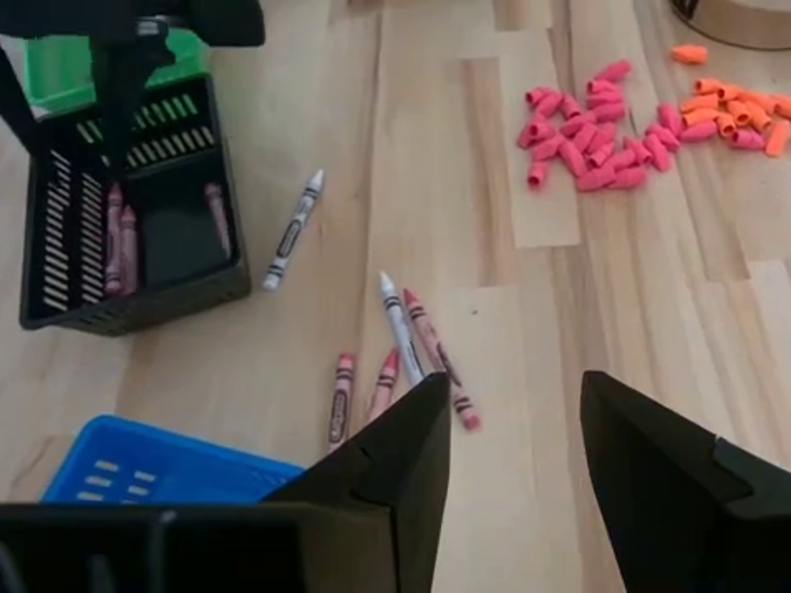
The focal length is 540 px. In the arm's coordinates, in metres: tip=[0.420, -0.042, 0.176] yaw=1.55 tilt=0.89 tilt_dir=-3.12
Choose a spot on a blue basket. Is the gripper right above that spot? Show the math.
Blue basket: pixel (133, 462)
Spot straight below the gripper: (508, 520)
Gap right in the picture ≈ -0.179 m
Gap up in the picture ≈ 0.020 m
Picture right, in the arm's axes = (cos(yaw), sin(yaw)) = (cos(1.55), sin(1.55)) = (0.021, 1.000)
Picture up, in the arm's axes = (-sin(yaw), cos(yaw)) = (-1.000, 0.021)
Move = gap right × picture right + gap up × picture up = -0.179 × (0.021, 1.000) + 0.020 × (-1.000, 0.021) = (-0.024, -0.179) m
Target = tip + move = (0.420, -0.042) + (-0.024, -0.179) = (0.396, -0.221) m
Length of the move = √((-0.024)² + (-0.179)²) = 0.181 m
Lined up (within 0.02 m)? 0.181 ≥ 0.02, so no
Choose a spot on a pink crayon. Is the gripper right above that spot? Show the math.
Pink crayon: pixel (417, 312)
Spot straight below the gripper: (508, 520)
Gap right in the picture ≈ -0.051 m
Gap up in the picture ≈ 0.114 m
Picture right, in the arm's axes = (cos(yaw), sin(yaw)) = (cos(1.55), sin(1.55)) = (0.021, 1.000)
Picture up, in the arm's axes = (-sin(yaw), cos(yaw)) = (-1.000, 0.021)
Move = gap right × picture right + gap up × picture up = -0.051 × (0.021, 1.000) + 0.114 × (-1.000, 0.021) = (-0.115, -0.049) m
Target = tip + move = (0.420, -0.042) + (-0.115, -0.049) = (0.305, -0.091) m
Length of the move = √((-0.115)² + (-0.049)²) = 0.125 m
Lined up (within 0.02 m)? 0.125 ≥ 0.02, so no
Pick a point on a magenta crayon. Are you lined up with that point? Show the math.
Magenta crayon: pixel (347, 360)
Spot straight below the gripper: (508, 520)
Gap right in the picture ≈ -0.088 m
Gap up in the picture ≈ 0.082 m
Picture right, in the arm's axes = (cos(yaw), sin(yaw)) = (cos(1.55), sin(1.55)) = (0.021, 1.000)
Picture up, in the arm's axes = (-sin(yaw), cos(yaw)) = (-1.000, 0.021)
Move = gap right × picture right + gap up × picture up = -0.088 × (0.021, 1.000) + 0.082 × (-1.000, 0.021) = (-0.084, -0.086) m
Target = tip + move = (0.420, -0.042) + (-0.084, -0.086) = (0.336, -0.128) m
Length of the move = √((-0.084)² + (-0.086)²) = 0.120 m
Lined up (within 0.02 m)? 0.120 ≥ 0.02, so no
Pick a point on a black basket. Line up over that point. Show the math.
Black basket: pixel (193, 279)
Spot straight below the gripper: (508, 520)
Gap right in the picture ≈ -0.169 m
Gap up in the picture ≈ 0.117 m
Picture right, in the arm's axes = (cos(yaw), sin(yaw)) = (cos(1.55), sin(1.55)) = (0.021, 1.000)
Picture up, in the arm's axes = (-sin(yaw), cos(yaw)) = (-1.000, 0.021)
Move = gap right × picture right + gap up × picture up = -0.169 × (0.021, 1.000) + 0.117 × (-1.000, 0.021) = (-0.121, -0.167) m
Target = tip + move = (0.420, -0.042) + (-0.121, -0.167) = (0.299, -0.209) m
Length of the move = √((-0.121)² + (-0.167)²) = 0.206 m
Lined up before the move (within 0.02 m)? 0.206 ≥ 0.02, so no
